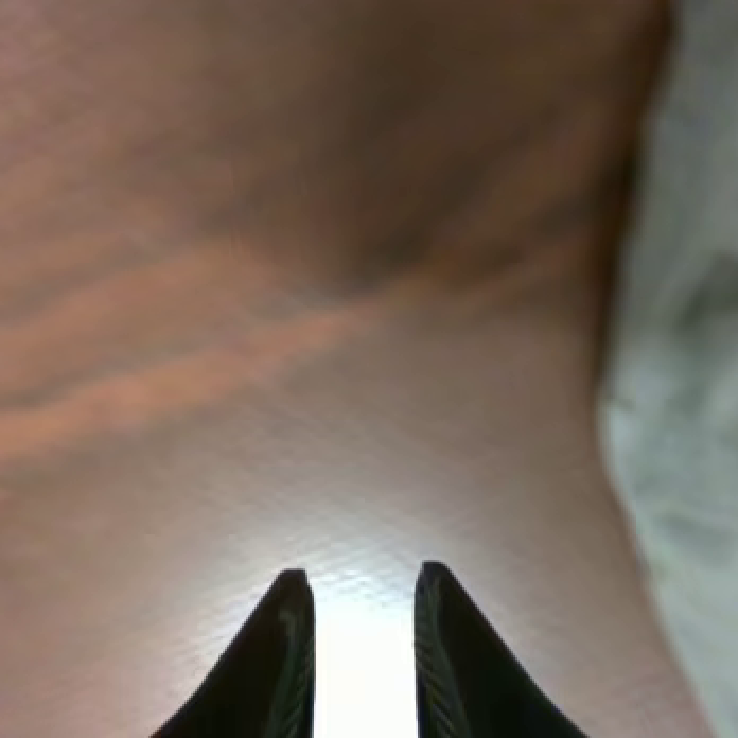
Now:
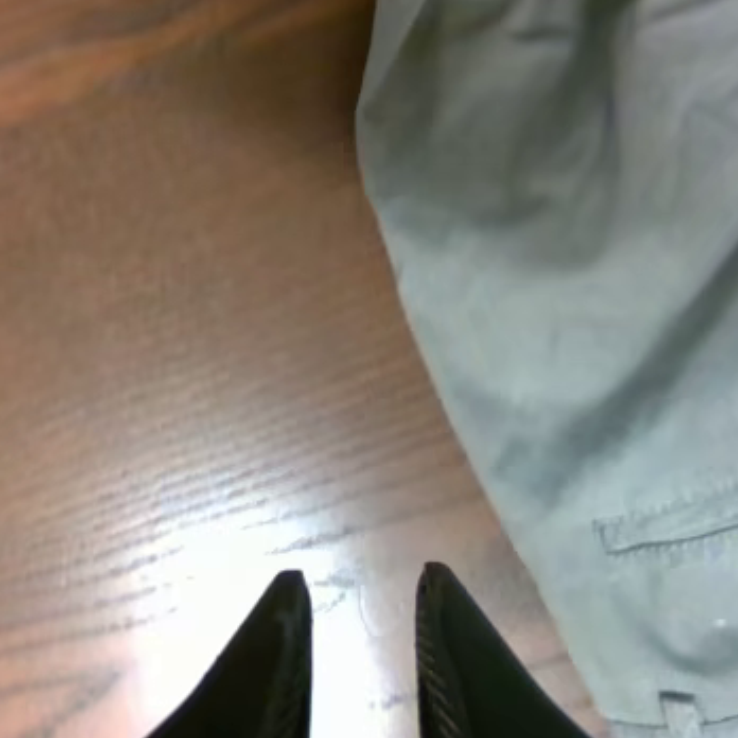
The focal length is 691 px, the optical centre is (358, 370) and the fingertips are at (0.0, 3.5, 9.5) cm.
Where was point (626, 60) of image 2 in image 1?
out of view
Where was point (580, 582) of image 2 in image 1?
out of view
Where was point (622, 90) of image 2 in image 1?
out of view
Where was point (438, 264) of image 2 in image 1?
[716, 581]
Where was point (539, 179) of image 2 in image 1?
out of view
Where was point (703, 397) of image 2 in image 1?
out of view
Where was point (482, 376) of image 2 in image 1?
out of view
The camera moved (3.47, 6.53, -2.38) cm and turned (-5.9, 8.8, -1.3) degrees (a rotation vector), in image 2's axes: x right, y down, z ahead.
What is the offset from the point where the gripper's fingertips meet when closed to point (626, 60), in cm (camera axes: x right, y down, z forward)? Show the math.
In image 1: out of view, so can't triangulate
Depth ≈ 18.4 cm
Right of the camera = (x - centre x) * depth / focal length = (626 - 358) * 18.4 / 691 = 7.1 cm
Down from the camera = (y - centre y) * depth / focal length = (60 - 370) * 18.4 / 691 = -8.3 cm
From the fingertips = (right, down, depth) - fingertips = (7.1, -8.3, 18.4) - (0.0, 3.5, 9.5) = (7.1, -11.8, 8.9) cm
Between the fingers? no
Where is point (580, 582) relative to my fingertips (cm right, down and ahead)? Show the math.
In image 1: out of view, so can't triangulate
Depth ≈ 22.8 cm
Right of the camera = (x - centre x) * depth / focal length = (580 - 358) * 22.8 / 691 = 7.3 cm
Down from the camera = (y - centre y) * depth / focal length = (582 - 370) * 22.8 / 691 = 7.0 cm
From the fingertips = (right, down, depth) - fingertips = (7.3, 7.0, 22.8) - (0.0, 3.5, 9.5) = (7.3, 3.5, 13.3) cm
Between the fingers? no
